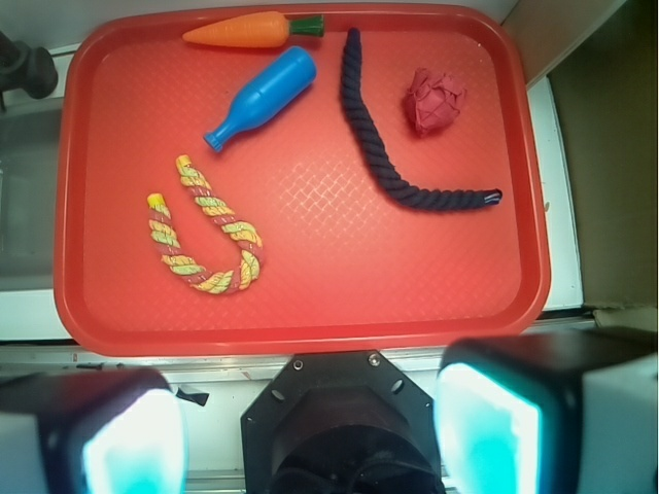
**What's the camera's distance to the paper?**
28.4 centimeters.

